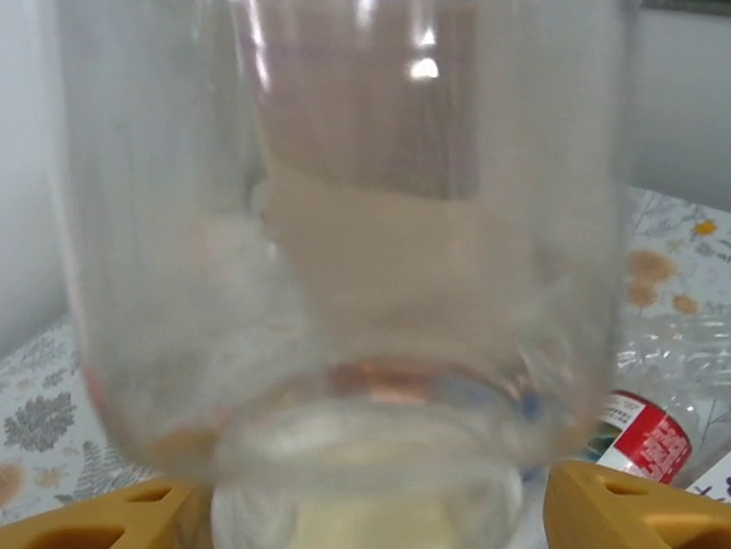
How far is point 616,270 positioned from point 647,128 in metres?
0.29

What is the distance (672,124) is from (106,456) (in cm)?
71.9

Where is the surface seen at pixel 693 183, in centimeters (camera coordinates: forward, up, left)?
(70.9, 11.8, -42.6)

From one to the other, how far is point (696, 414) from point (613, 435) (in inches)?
4.90

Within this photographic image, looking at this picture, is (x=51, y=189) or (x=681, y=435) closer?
(x=681, y=435)

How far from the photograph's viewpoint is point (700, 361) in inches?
17.22

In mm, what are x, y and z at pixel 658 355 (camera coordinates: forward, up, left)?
(445, -66, -240)

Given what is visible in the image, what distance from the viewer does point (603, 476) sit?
82 mm

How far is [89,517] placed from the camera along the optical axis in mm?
73

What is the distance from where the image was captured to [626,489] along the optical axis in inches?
3.10

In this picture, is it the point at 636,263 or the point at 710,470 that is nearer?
the point at 710,470

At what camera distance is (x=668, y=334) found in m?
0.46

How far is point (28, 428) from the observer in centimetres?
46.6

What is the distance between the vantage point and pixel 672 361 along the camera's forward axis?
440mm

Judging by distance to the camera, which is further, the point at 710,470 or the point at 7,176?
the point at 7,176

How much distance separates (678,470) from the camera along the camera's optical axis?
0.33 metres

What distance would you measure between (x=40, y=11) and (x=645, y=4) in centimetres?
62.4

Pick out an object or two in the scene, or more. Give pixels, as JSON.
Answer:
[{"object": "round bottle", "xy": [352, 230]}]
